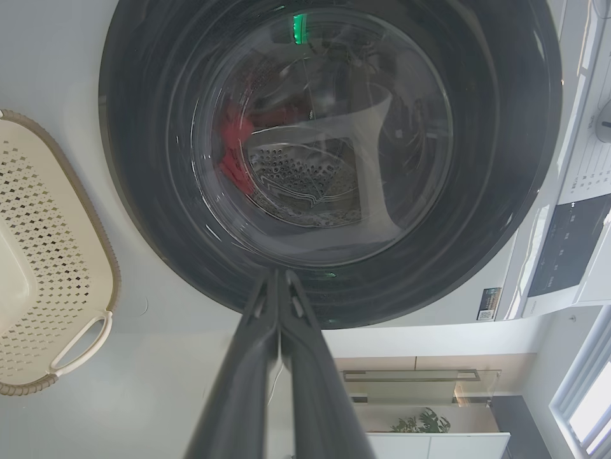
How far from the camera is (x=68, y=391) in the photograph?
491 mm

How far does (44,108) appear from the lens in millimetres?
298

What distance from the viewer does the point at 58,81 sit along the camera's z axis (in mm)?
284

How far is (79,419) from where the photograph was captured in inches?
19.92

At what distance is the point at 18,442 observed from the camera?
1.266 feet

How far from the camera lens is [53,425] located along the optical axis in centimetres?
45.0

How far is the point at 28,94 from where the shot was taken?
0.289m
